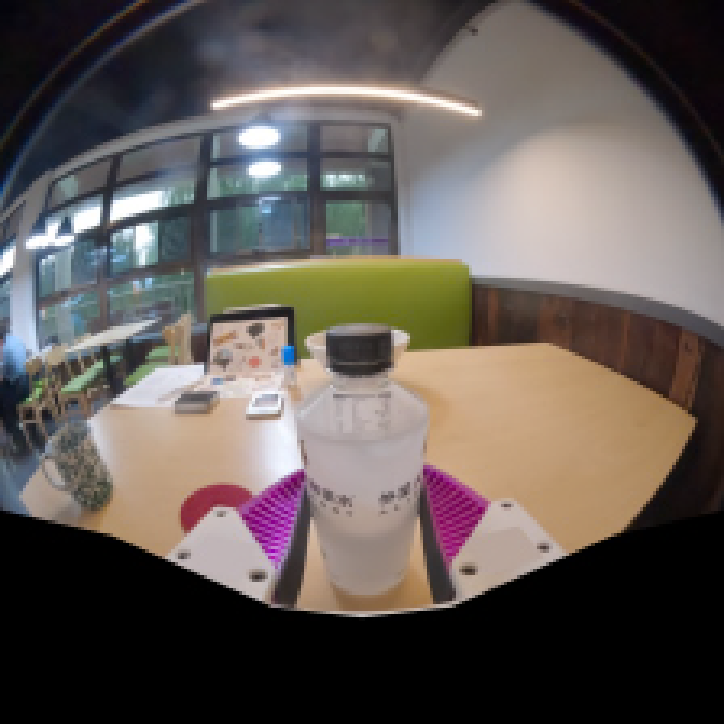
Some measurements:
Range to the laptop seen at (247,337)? Approximately 68.7 cm
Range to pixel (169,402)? Approximately 47.4 cm
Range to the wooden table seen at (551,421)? Approximately 37.7 cm
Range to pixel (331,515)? Approximately 10.8 cm
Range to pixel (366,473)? Approximately 9.7 cm
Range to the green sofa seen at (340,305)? Approximately 121.8 cm
